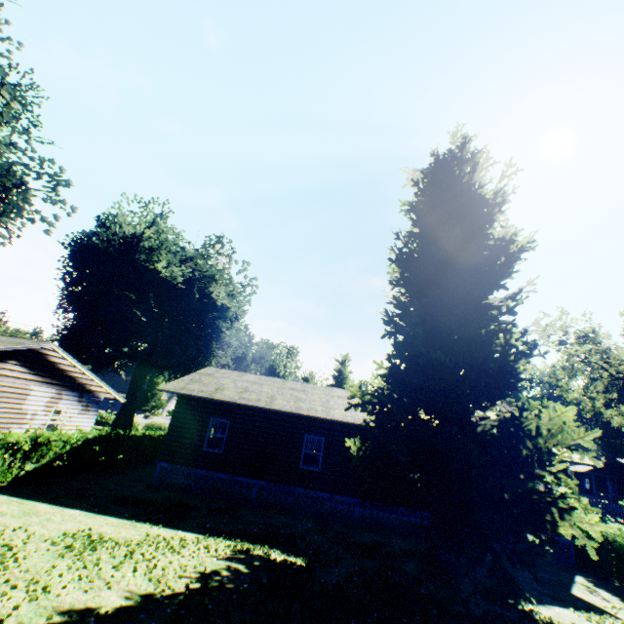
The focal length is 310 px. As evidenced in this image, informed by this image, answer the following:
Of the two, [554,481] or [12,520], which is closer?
[12,520]

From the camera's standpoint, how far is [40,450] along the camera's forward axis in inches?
525

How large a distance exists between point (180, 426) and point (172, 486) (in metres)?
2.76

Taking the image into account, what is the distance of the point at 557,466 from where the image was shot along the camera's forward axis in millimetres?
11984

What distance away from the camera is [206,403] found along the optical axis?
54.7ft

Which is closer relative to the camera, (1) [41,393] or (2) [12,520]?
(2) [12,520]

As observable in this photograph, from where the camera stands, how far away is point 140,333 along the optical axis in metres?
30.3

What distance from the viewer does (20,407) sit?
15680mm

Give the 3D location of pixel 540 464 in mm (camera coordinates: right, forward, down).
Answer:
(7906, 10789, 5277)

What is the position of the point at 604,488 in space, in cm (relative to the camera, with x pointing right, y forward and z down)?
(4543, 4838, 2744)

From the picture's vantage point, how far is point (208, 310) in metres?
32.0

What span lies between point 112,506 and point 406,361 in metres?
12.6

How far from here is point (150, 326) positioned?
1239 inches

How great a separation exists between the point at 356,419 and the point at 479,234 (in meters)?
10.6

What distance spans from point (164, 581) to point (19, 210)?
831 inches

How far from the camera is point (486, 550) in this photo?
33.6 feet

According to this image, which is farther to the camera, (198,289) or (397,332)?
(198,289)

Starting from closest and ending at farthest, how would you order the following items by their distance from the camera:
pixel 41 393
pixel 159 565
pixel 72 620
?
1. pixel 72 620
2. pixel 159 565
3. pixel 41 393

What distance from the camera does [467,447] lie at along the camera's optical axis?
10.1m

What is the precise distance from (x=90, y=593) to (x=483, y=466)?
36.7ft

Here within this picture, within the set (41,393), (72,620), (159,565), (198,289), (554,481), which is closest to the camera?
(72,620)

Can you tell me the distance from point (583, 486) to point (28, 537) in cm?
7256

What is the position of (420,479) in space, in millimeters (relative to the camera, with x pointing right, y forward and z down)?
(3871, 11109, 5954)
